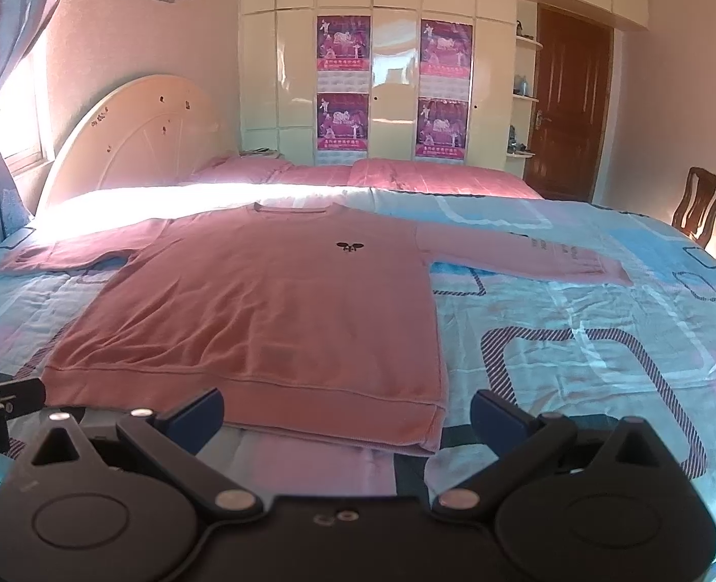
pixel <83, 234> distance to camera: 67.6 cm
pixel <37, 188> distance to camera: 90.9 cm
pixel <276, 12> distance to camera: 230.6 cm
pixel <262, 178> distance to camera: 196.6 cm
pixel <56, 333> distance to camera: 39.8 cm
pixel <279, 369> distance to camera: 37.2 cm
